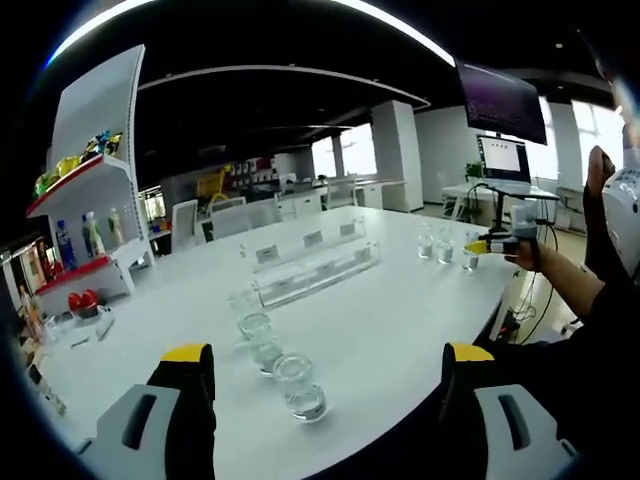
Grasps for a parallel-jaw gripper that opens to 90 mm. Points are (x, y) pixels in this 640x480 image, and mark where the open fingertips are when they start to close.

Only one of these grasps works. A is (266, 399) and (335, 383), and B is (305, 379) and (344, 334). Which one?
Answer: A

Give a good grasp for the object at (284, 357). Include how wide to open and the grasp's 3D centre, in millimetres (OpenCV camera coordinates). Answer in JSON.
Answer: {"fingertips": [[270, 385], [327, 383]], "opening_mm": 58, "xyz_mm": [-28, 140, 174]}

